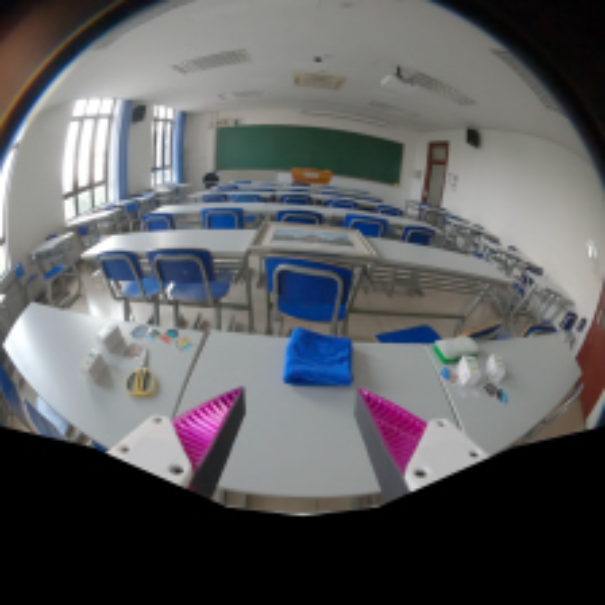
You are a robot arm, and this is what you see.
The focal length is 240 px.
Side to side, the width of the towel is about 14.9cm.
